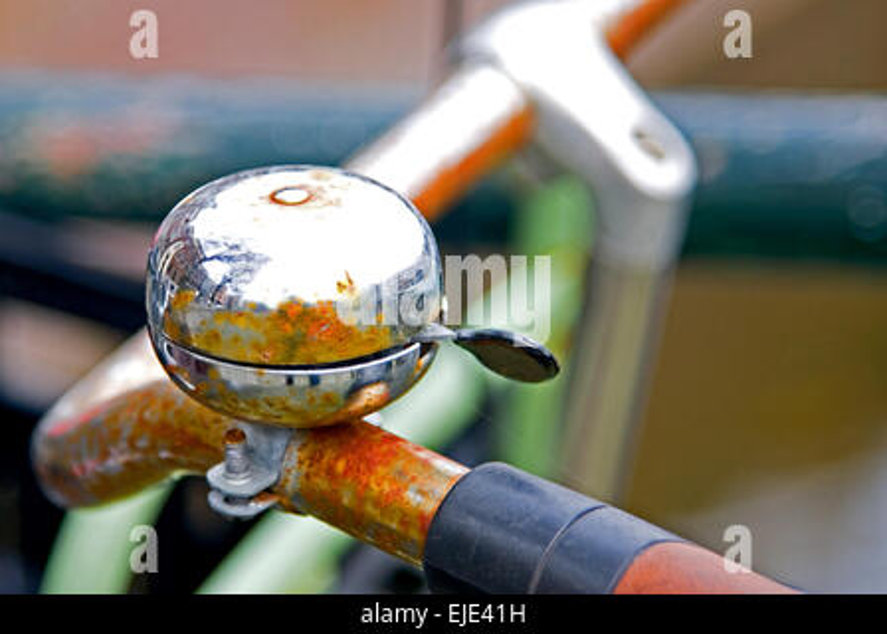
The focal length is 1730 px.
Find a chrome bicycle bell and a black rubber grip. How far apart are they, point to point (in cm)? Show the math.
Chrome bicycle bell: pixel (305, 298), depth: about 34.2 cm
Black rubber grip: pixel (529, 537), depth: about 32.9 cm
Gap across the image: about 6.3 cm
Depth gap = 34.2 - 32.9 = 1.3 cm
Total distance = sqrt(gap across the image^2 + depth gap^2) = sqrt(6.3^2 + 1.3^2) = 6.4 cm
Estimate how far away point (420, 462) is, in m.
0.354
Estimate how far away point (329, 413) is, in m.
0.356
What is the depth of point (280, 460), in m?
0.369
